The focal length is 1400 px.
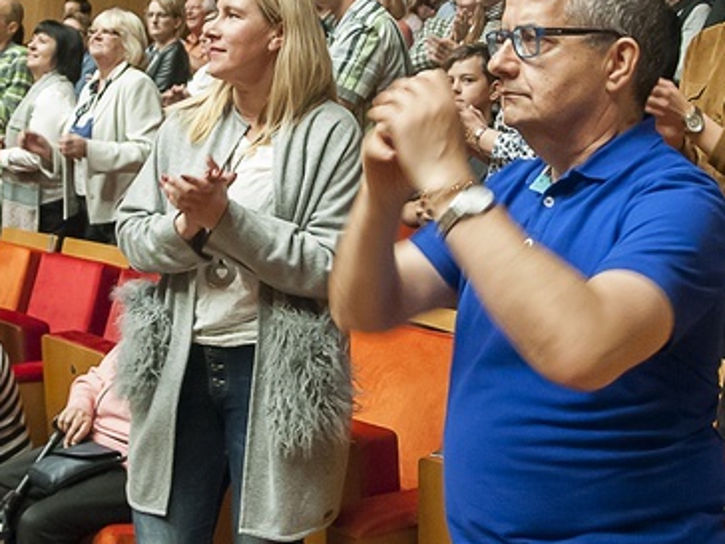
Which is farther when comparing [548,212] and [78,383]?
[78,383]

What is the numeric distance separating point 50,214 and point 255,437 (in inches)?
116

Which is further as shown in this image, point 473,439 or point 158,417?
point 158,417

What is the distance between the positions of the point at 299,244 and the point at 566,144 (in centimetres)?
72

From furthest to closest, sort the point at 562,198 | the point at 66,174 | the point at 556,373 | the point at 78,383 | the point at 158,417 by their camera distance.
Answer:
the point at 66,174, the point at 78,383, the point at 158,417, the point at 562,198, the point at 556,373

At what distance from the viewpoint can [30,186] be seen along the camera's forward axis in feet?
15.3

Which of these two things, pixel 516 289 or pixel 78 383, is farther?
pixel 78 383

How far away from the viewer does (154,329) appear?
2.07m

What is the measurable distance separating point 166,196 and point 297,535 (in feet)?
1.69

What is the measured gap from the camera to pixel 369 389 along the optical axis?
8.91 feet

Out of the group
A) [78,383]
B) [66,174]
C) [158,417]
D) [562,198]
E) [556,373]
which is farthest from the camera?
[66,174]

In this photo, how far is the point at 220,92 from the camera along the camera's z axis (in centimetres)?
215

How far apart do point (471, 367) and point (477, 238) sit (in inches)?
7.9

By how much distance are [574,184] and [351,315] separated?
0.82ft

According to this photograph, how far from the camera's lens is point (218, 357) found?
2.03 metres

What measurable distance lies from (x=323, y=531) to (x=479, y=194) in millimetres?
1192

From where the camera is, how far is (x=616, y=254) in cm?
113

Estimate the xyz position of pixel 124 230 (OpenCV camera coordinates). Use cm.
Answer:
(-35, -6, 207)

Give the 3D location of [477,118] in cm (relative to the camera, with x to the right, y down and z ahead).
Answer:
(24, -33, 297)

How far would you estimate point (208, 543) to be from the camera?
210 centimetres

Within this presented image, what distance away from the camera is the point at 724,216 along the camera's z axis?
119 centimetres

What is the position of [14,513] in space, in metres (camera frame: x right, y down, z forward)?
(-0.60, 0.41, 2.46)

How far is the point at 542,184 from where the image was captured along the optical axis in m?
1.30
